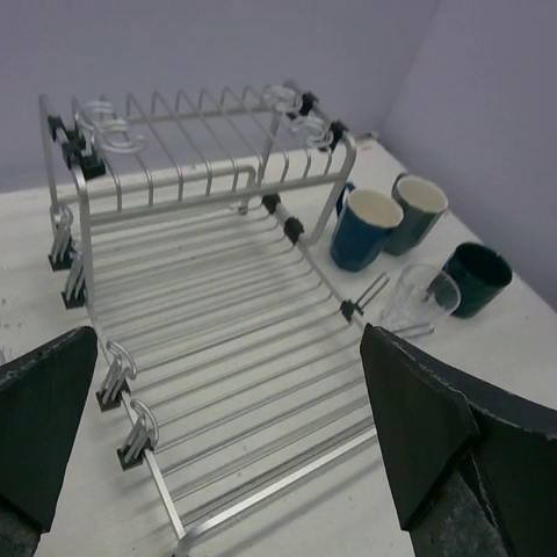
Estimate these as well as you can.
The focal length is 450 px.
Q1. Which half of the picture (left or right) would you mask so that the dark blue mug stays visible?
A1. Left.

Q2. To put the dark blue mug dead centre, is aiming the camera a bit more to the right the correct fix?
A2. Yes.

